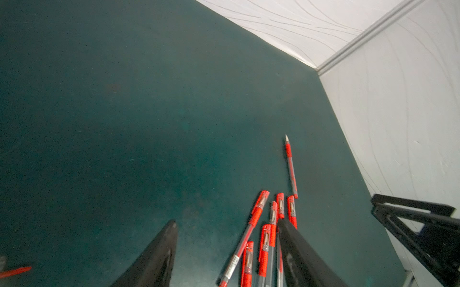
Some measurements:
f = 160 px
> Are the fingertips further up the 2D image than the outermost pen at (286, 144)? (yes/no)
no
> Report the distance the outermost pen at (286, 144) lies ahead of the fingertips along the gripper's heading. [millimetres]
261
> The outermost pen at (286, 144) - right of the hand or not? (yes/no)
yes
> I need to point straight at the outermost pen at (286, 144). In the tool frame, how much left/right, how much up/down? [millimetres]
135 to the right, 89 down
